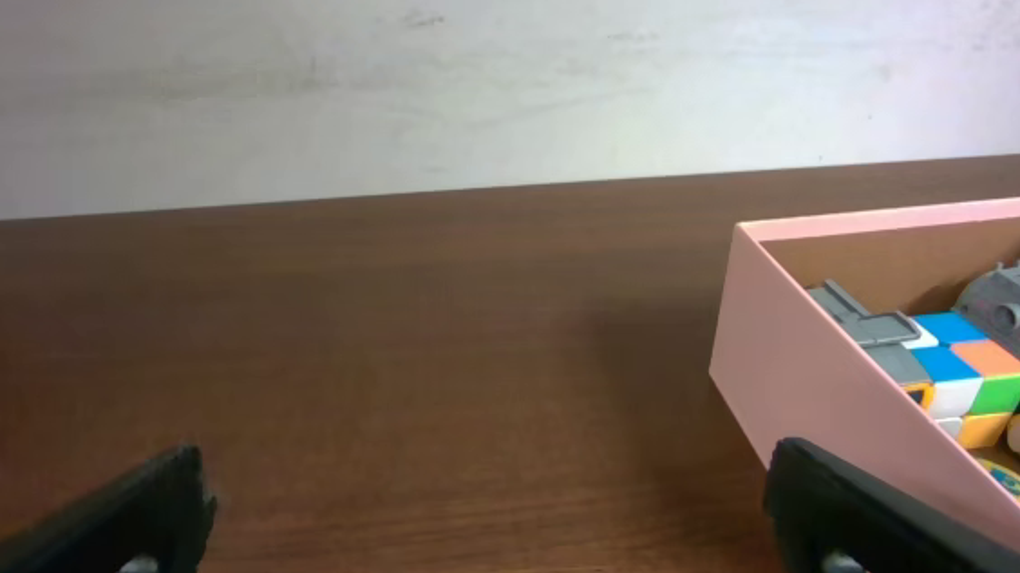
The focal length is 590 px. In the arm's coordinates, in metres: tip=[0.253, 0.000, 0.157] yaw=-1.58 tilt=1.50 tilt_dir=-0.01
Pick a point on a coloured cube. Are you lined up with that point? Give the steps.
Coloured cube: at (1004, 371)
Where the gripper would land, going straight down: below the image
Error right in the image ≈ 0.235 m
Error up in the image ≈ 0.145 m
Image right, in the arm's axes = (cos(yaw), sin(yaw)) = (cos(-1.58), sin(-1.58)) = (-0.009, -1.000)
Image up, in the arm's axes = (-sin(yaw), cos(yaw)) = (1.000, -0.009)
Move = error right × image right + error up × image up = 0.235 × (-0.009, -1.000) + 0.145 × (1.000, -0.009) = (0.143, -0.236) m
Target = tip + move = (0.253, 0.000) + (0.143, -0.236) = (0.396, -0.236) m
Distance to move = √(0.143² + (-0.236)²) = 0.276 m
Lined up (within 0.02 m)? 0.276 ≥ 0.02, so no
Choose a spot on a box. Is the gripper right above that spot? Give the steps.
Box: at (800, 380)
Where the gripper would land, going straight down: below the image
Error right in the image ≈ 0.132 m
Error up in the image ≈ 0.133 m
Image right, in the arm's axes = (cos(yaw), sin(yaw)) = (cos(-1.58), sin(-1.58)) = (-0.009, -1.000)
Image up, in the arm's axes = (-sin(yaw), cos(yaw)) = (1.000, -0.009)
Move = error right × image right + error up × image up = 0.132 × (-0.009, -1.000) + 0.133 × (1.000, -0.009) = (0.132, -0.133) m
Target = tip + move = (0.253, 0.000) + (0.132, -0.133) = (0.385, -0.133) m
Distance to move = √(0.132² + (-0.133)²) = 0.187 m
Lined up (within 0.02 m)? 0.187 ≥ 0.02, so no
